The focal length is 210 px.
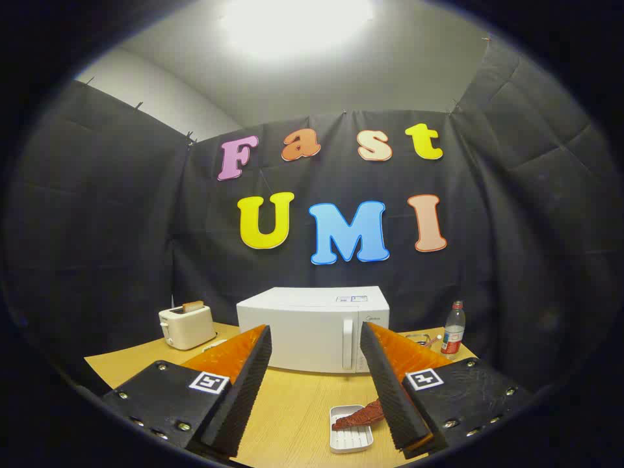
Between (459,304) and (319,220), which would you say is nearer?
(459,304)

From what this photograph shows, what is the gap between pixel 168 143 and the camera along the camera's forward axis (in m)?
1.052

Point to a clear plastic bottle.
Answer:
(453,329)

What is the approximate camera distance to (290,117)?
118.2 centimetres

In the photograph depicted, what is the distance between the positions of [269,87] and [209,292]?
250.2 cm

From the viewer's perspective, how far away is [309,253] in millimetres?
935

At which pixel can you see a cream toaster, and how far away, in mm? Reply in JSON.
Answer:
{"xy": [186, 327], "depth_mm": 589}

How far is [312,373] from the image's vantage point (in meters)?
0.467

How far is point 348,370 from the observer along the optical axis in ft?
1.414

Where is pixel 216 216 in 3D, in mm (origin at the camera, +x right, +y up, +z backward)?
(-524, 116, -1082)

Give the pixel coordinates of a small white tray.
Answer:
[350,437]

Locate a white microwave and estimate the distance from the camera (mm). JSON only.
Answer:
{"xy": [313, 328], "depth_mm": 457}

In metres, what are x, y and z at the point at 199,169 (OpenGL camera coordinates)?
(-0.721, 0.478, -1.182)

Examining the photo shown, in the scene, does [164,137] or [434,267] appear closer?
[434,267]

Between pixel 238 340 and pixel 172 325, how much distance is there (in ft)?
2.236

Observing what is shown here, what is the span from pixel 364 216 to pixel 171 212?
108.3cm

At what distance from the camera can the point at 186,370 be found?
6.2cm

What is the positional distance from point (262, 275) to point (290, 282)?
14.5 cm

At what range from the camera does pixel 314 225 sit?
3.145ft

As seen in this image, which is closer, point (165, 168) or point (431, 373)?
point (431, 373)

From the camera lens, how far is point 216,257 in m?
1.023

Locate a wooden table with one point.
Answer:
[290,416]
